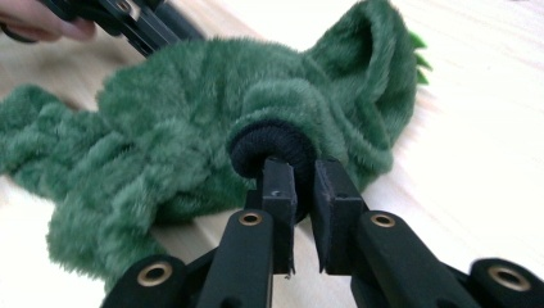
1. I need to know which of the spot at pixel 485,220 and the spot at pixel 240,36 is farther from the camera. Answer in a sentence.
The farther one is the spot at pixel 240,36.
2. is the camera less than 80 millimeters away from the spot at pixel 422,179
No.
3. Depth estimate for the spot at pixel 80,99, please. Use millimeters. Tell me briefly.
215 millimeters or so.
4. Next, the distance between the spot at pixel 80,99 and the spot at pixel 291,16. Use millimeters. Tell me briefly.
Roughly 194 millimeters.
